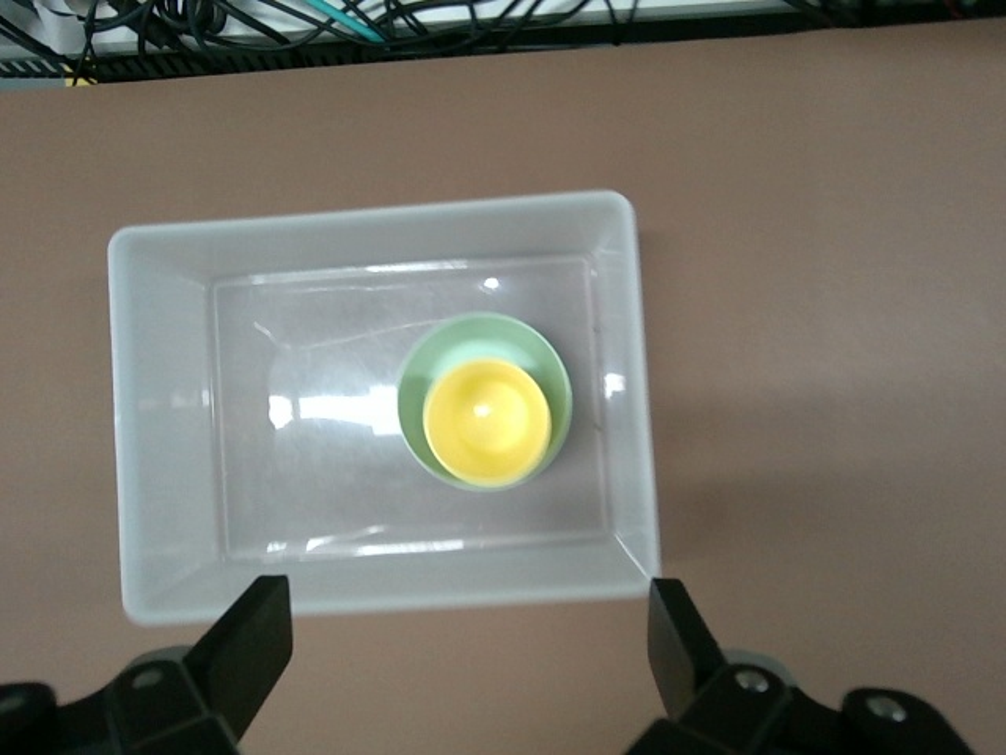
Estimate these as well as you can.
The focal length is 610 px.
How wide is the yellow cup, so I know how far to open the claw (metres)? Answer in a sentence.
The real width of the yellow cup is roughly 0.074 metres.
